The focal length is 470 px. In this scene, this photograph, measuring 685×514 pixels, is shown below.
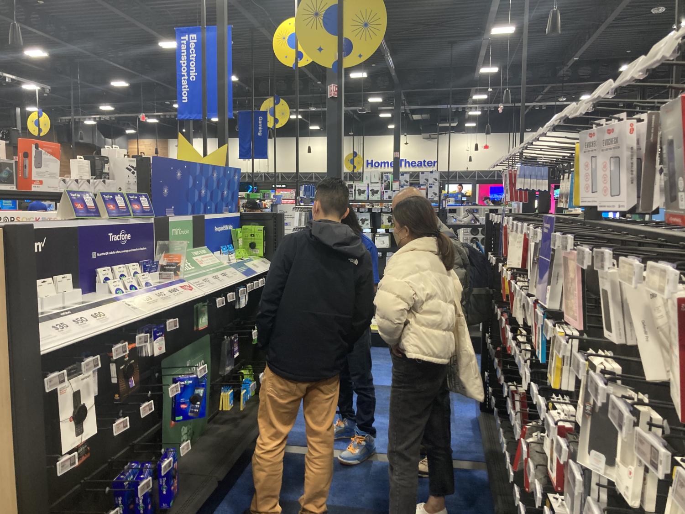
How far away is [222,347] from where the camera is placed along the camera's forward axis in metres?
3.47

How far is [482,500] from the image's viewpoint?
301 centimetres

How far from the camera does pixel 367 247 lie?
377 centimetres

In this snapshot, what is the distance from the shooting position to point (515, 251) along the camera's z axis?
2.57 m

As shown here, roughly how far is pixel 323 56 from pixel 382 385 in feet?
10.9

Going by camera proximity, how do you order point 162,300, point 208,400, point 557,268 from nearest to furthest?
point 557,268 < point 162,300 < point 208,400

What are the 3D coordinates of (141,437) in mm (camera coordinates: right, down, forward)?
(-1105, 989, 2604)

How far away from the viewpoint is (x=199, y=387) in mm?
2746

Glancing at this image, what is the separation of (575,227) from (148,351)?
6.43ft

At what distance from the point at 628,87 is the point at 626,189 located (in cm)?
26

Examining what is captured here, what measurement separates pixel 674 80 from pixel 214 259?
286 centimetres

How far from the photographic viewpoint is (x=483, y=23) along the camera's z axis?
11875mm

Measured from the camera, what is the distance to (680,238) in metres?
1.18

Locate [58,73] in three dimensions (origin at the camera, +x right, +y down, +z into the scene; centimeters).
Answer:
(-964, -621, 1608)

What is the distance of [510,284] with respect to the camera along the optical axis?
257 cm

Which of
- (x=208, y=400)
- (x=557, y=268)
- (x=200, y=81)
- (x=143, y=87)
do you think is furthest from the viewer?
(x=143, y=87)

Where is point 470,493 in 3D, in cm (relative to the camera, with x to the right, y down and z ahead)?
(83, 154, 308)

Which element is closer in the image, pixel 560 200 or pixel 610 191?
pixel 610 191

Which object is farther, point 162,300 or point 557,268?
point 162,300

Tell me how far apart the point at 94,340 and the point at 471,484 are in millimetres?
2536

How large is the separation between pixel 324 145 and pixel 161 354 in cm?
2174

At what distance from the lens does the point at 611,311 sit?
1.21 meters

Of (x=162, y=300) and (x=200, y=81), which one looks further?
(x=200, y=81)
